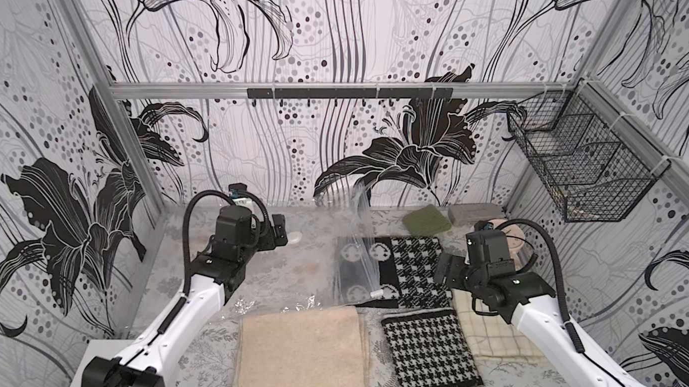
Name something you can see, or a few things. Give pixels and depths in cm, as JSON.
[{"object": "beige fluffy folded cloth", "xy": [296, 352], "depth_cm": 88.7}, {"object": "green folded scarf", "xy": [426, 221], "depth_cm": 115.3}, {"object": "black white houndstooth scarf", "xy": [432, 356], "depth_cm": 86.8}, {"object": "black wire basket", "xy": [590, 157], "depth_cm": 90.3}]
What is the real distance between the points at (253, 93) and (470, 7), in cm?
53.3
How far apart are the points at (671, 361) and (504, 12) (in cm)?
79.4
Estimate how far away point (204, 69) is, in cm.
91.2
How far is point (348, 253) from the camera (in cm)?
106.3
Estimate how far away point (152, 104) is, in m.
0.983
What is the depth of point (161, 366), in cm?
44.7
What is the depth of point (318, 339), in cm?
90.2
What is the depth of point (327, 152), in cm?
111.2
